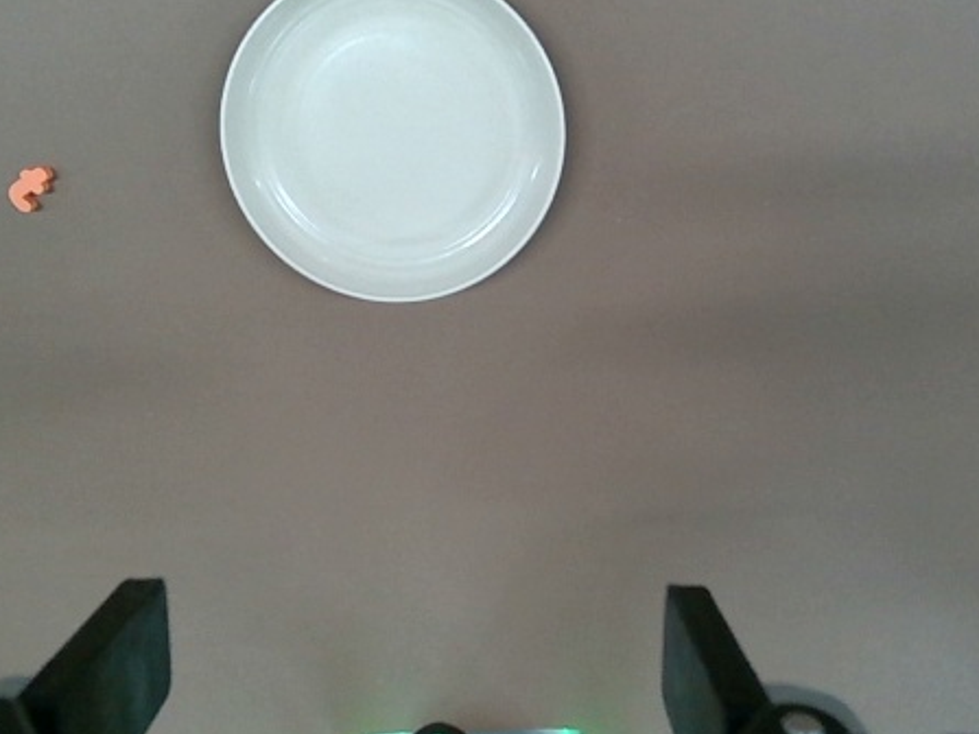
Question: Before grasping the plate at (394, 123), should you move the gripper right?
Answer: No.

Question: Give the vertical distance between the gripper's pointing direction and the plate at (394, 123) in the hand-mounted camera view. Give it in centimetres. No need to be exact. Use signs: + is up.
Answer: 12

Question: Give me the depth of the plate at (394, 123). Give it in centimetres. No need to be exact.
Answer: 50

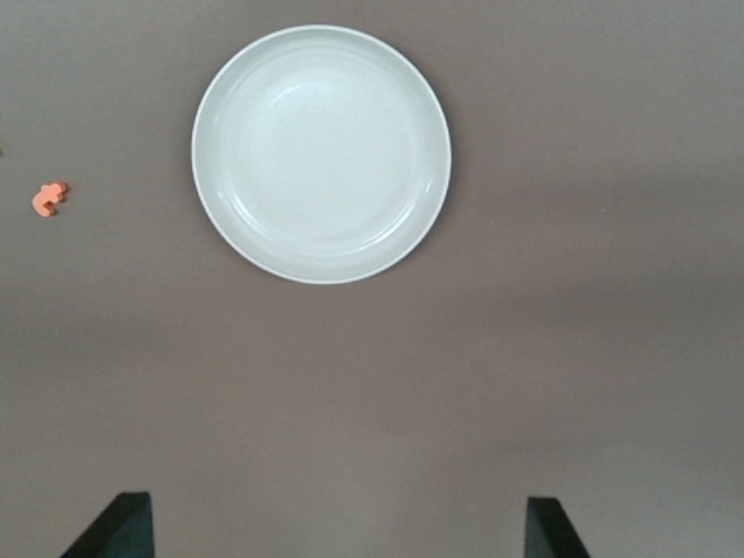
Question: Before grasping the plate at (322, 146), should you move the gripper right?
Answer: No.

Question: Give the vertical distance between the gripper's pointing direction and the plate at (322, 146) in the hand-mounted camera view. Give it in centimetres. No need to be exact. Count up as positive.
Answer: 12

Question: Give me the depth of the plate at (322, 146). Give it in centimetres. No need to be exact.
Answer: 50

